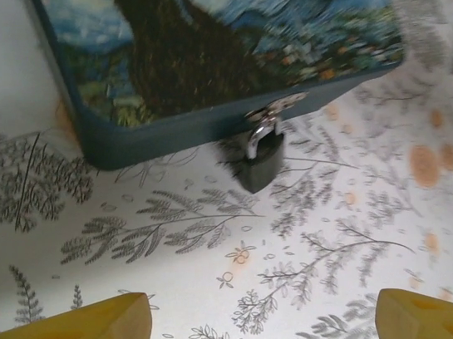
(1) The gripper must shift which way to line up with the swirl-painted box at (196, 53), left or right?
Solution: Left.
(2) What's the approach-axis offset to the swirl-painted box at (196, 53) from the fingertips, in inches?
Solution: 2.4 in.
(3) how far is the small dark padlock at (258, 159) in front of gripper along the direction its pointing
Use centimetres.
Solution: 9.6 cm.
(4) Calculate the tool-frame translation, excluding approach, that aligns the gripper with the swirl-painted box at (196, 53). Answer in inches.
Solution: Left 1.0 in and up 2.5 in.
